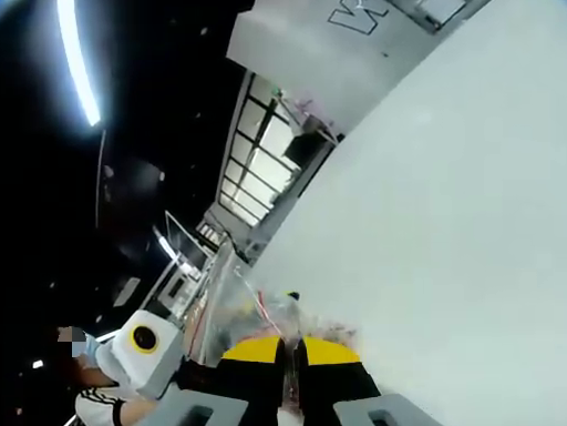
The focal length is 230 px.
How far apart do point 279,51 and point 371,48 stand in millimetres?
1024

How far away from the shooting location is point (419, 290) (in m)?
0.11

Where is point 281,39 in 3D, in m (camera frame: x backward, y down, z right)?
(-2.114, -1.961, -0.020)

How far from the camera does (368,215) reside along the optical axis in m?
0.26

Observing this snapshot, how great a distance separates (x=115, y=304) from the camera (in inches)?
154.56

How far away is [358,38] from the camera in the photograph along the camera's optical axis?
1.83 m

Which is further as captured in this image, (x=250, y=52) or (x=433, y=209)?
(x=250, y=52)

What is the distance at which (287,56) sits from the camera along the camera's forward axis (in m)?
2.24

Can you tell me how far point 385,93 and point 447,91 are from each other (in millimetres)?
2271

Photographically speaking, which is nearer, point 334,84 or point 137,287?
point 334,84

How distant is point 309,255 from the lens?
1.164 ft

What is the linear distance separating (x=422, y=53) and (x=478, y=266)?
101.77 inches

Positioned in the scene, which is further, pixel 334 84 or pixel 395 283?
pixel 334 84

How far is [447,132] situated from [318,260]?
227 mm

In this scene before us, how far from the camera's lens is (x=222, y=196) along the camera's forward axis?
18.605ft

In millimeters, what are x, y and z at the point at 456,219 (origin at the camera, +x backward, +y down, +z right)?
(-119, 2, 109)

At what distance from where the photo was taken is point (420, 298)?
0.11 meters
